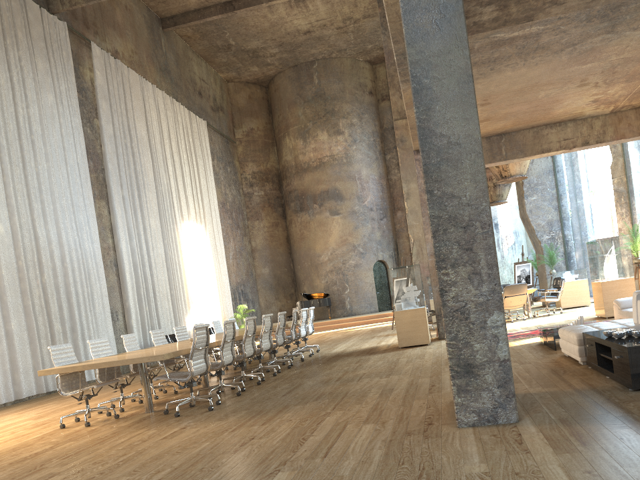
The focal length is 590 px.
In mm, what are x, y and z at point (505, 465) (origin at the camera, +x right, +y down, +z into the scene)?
(1064, 1282, 3217)

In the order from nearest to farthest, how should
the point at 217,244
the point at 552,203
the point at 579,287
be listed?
the point at 579,287 < the point at 552,203 < the point at 217,244

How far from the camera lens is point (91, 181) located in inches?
596

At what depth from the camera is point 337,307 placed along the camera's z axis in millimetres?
25833

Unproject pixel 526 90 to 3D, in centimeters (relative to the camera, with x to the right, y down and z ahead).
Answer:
(316, -226, 940)

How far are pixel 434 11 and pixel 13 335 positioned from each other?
983 cm

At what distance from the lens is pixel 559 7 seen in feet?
17.3

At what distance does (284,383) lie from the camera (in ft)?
27.1

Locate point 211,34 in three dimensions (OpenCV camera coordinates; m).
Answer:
(-4.04, -7.55, 23.19)

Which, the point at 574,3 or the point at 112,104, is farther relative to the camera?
the point at 112,104

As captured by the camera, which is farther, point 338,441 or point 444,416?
point 444,416

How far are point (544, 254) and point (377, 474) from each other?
51.3 ft

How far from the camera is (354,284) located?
25.8m

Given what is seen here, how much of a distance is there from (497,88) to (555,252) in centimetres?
988

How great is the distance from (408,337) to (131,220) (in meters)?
8.91

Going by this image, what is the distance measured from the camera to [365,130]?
2700 centimetres

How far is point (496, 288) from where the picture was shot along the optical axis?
4.28m

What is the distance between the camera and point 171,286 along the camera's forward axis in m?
17.9

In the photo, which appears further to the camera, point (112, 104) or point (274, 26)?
point (274, 26)

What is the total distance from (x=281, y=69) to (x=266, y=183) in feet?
16.3

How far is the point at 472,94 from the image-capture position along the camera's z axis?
443 centimetres

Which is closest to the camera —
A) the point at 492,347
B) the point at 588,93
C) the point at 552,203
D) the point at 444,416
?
the point at 492,347

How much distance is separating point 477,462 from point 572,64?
6887 mm
